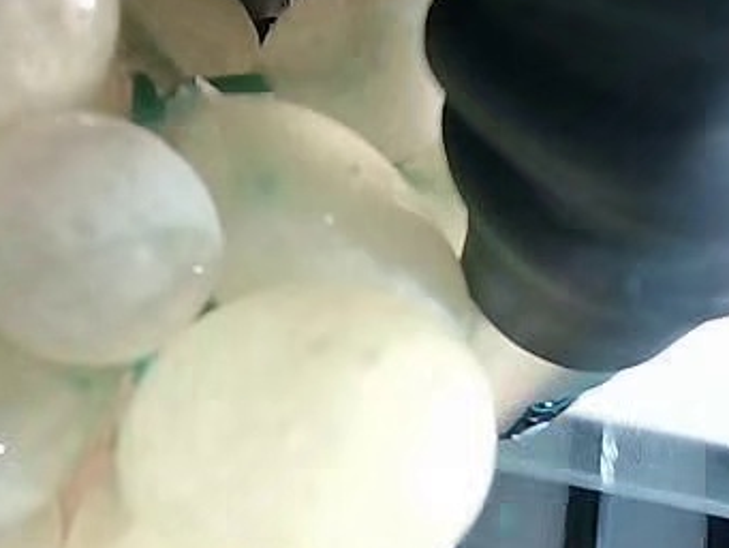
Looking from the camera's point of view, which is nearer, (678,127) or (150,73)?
(678,127)

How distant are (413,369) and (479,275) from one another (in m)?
0.015

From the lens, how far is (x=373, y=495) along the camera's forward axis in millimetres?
71

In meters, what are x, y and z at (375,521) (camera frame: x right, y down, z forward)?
(0.001, 0.027, 0.071)

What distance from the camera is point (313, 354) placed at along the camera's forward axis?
0.227 feet

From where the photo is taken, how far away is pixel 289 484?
72 mm

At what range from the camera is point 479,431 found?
7.5 centimetres

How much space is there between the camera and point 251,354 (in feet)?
0.233

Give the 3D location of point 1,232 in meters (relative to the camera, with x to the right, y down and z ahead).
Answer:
(-0.038, -0.004, 0.068)

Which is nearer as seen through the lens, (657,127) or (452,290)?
(657,127)

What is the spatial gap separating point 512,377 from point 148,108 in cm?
5.6

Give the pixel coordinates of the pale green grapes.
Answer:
(95, 422)

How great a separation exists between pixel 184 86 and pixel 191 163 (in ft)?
0.038

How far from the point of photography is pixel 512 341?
0.082 meters

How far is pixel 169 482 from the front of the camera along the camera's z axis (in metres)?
0.075

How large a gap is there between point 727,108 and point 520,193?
1.8 cm

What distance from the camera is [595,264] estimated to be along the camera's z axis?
2.66 inches
